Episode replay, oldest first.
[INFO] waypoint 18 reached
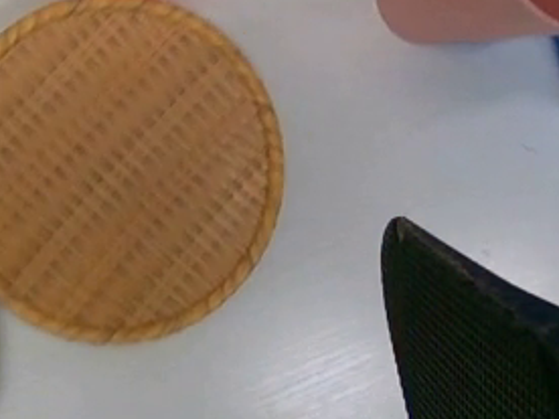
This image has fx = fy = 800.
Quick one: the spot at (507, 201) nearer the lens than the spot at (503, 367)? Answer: No
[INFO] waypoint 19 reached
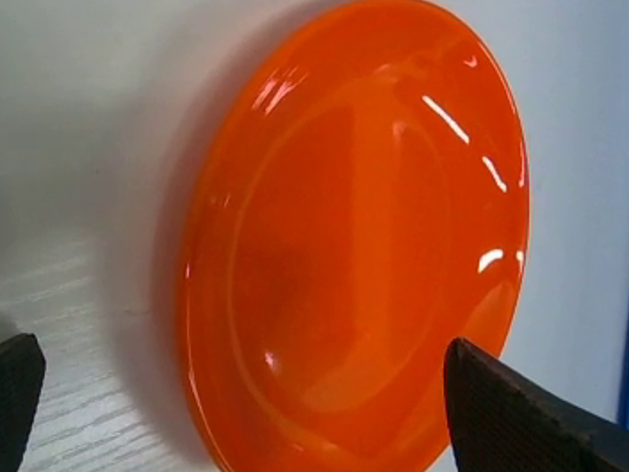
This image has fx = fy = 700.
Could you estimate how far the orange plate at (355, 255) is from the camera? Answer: 20.8 centimetres
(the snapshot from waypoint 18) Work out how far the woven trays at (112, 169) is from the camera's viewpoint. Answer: 40.4 centimetres
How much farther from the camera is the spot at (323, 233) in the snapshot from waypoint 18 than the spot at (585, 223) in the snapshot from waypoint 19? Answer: 13.3 centimetres
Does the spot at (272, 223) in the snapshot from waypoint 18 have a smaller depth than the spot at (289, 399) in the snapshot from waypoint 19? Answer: No
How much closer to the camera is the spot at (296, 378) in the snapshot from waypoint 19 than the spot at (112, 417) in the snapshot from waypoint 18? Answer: 22.1 centimetres
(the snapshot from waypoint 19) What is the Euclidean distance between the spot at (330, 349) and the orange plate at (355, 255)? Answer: 2.9 centimetres
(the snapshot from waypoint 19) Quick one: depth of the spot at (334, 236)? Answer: 20.1 centimetres
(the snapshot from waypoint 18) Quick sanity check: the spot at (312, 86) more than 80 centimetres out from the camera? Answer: No
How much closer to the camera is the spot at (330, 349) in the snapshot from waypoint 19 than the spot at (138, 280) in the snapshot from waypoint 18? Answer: 20.2 centimetres
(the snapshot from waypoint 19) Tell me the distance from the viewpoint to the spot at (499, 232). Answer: 24.8 centimetres
